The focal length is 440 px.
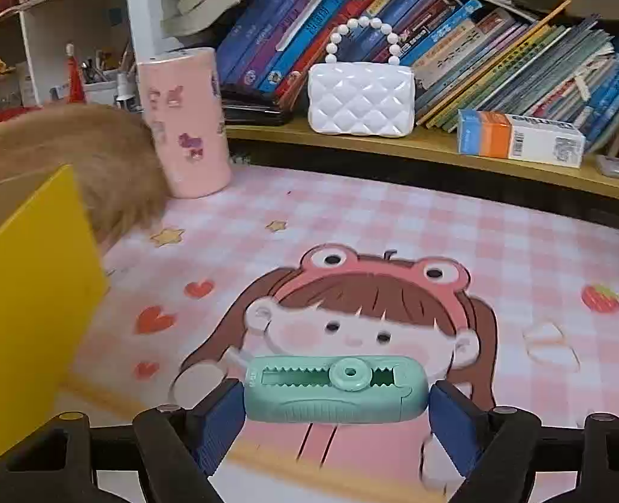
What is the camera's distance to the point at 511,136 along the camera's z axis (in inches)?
17.56

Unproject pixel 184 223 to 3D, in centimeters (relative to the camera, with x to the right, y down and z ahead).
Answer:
(-13.1, -3.0, 45.7)

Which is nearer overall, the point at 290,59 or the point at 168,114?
the point at 168,114

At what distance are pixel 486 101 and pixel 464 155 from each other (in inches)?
3.41

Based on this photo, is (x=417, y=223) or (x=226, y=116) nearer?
(x=417, y=223)

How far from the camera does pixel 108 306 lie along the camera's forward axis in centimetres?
35.0

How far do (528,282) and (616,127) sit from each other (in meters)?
0.272

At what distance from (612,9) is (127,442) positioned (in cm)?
62.8

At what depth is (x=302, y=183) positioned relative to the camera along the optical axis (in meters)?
0.516

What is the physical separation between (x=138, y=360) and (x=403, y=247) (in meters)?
0.243

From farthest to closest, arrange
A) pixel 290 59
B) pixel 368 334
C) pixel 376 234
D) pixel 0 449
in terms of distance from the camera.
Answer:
pixel 290 59, pixel 376 234, pixel 368 334, pixel 0 449

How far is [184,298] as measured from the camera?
35.3cm

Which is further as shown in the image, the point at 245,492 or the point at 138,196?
the point at 138,196

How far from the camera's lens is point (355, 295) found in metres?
0.344

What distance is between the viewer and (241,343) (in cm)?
30.7

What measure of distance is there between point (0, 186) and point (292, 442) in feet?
1.020

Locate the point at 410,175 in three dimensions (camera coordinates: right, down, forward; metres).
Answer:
(0.121, -0.092, 0.526)

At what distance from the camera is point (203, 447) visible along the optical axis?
3.65 inches

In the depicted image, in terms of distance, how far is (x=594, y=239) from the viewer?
0.393m

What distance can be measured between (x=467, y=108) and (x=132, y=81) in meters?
0.566

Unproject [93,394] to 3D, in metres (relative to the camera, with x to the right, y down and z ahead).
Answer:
(-0.149, 0.095, 0.270)

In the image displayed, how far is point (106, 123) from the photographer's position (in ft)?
1.614

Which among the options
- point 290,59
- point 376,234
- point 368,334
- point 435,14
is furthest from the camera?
point 290,59
